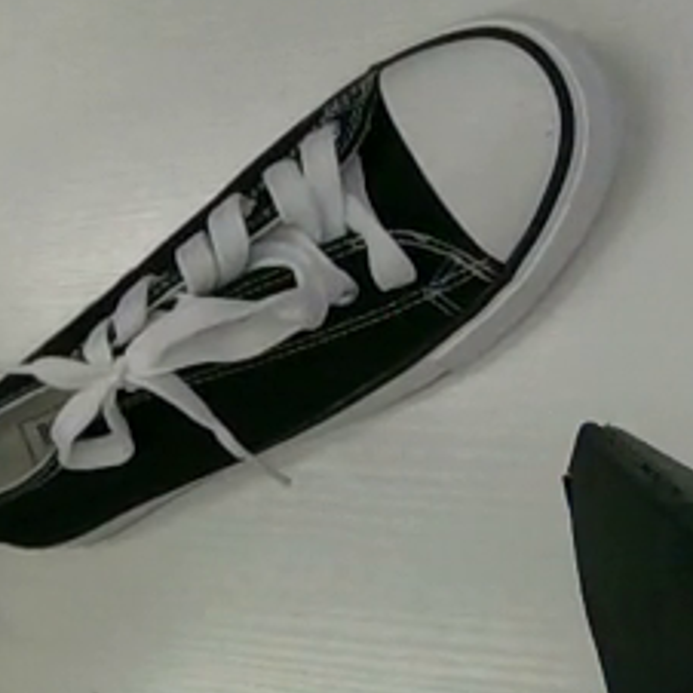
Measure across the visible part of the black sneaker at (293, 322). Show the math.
Actual size: about 23.7 cm
Opposite edges: (33, 547), (592, 65)
Size in the image = sqrt((592 - 33)^2 + (547 - 65)^2) = 738 px
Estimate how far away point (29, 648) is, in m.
0.448
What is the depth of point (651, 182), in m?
0.365
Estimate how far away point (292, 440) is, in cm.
40.9
